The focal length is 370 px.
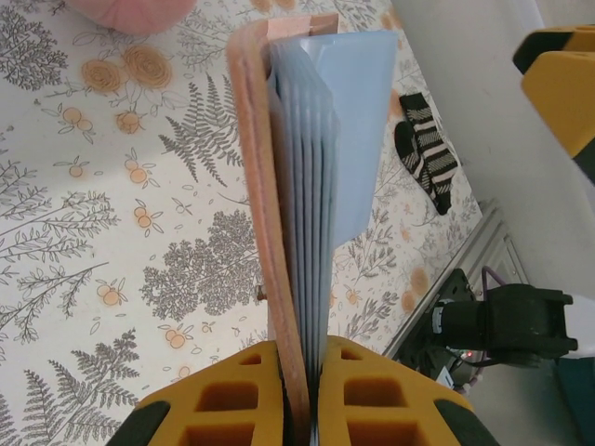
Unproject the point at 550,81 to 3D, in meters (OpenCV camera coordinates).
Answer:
(0.103, -0.057, 0.145)

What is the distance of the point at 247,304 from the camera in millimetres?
326

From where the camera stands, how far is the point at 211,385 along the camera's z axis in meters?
0.070

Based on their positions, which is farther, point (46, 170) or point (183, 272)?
point (183, 272)

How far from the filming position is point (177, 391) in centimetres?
6.7

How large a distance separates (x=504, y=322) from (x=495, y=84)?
45.0cm

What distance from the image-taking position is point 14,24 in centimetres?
25.4

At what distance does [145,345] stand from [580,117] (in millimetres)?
285

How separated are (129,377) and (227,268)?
111 millimetres

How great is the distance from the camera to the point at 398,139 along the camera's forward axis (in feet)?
1.729

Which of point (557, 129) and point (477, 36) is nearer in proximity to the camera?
point (557, 129)

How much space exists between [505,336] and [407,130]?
302 mm

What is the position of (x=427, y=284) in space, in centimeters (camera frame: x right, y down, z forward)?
(18.6, 8.6, 50.8)

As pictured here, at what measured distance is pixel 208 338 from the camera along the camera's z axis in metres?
0.298

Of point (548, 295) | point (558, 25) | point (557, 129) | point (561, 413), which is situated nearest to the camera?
point (557, 129)

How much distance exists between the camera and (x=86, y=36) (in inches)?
11.14

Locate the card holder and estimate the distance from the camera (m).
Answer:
(265, 186), 0.056 m

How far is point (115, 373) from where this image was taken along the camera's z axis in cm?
25.2
